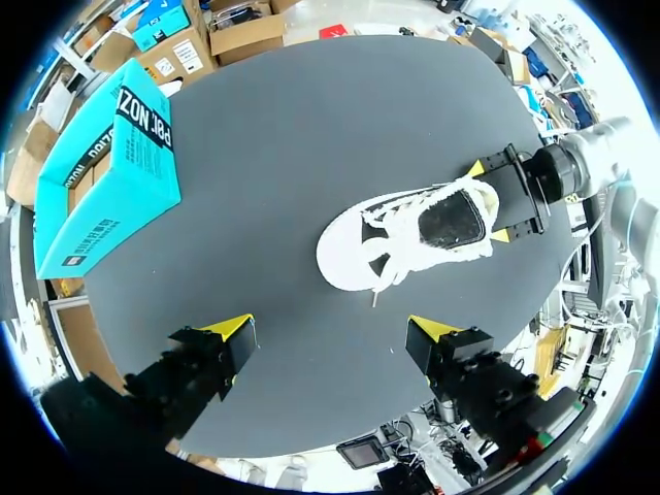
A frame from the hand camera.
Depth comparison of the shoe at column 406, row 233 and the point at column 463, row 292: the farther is the point at column 463, row 292.
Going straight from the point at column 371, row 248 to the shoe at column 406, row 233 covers 37 mm.
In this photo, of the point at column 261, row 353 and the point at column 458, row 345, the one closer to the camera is the point at column 458, row 345.
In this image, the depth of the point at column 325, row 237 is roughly 241 mm.
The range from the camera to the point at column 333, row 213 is 269 mm.
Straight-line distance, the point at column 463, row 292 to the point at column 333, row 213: 227 mm.
